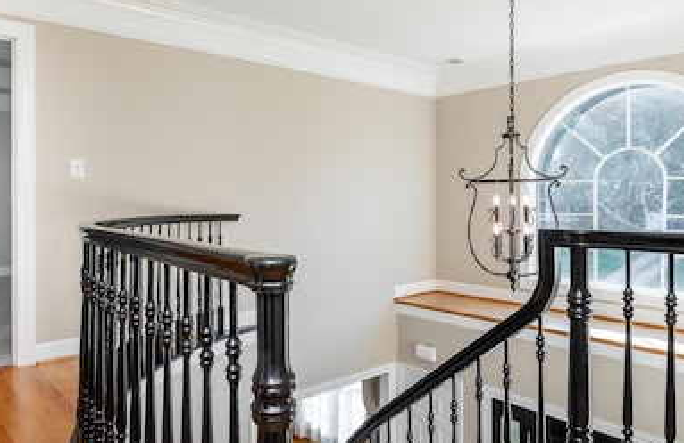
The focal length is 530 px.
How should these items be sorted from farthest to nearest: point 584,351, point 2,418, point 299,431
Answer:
point 299,431
point 2,418
point 584,351

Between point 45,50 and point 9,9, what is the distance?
11.5 inches

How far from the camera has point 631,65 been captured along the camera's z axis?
14.5ft

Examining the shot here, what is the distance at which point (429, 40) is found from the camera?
15.5 feet

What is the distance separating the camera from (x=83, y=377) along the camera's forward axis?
7.18 ft

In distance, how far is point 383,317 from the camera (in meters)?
5.61

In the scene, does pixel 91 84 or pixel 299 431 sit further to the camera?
pixel 299 431

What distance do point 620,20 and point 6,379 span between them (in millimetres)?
5020

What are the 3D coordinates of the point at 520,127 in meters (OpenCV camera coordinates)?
(1.85, -0.97, 5.26)

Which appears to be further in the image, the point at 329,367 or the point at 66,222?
the point at 329,367

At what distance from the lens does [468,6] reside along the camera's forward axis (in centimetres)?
386

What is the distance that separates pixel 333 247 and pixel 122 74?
238 centimetres

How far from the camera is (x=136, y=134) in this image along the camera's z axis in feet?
13.0

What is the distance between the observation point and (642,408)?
3.88 metres

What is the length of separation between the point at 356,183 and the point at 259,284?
176 inches

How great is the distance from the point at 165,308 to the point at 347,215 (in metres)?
3.95

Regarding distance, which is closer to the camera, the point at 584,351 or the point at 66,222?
the point at 584,351

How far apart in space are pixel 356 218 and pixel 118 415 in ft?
12.4

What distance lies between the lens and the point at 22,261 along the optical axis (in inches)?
138

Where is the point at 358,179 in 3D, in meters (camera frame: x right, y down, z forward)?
(0.18, -0.44, 5.40)

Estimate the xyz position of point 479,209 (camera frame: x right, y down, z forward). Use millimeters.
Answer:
(1522, -132, 5668)

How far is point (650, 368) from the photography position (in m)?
3.82

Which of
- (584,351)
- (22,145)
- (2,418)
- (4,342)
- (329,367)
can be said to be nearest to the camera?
(584,351)
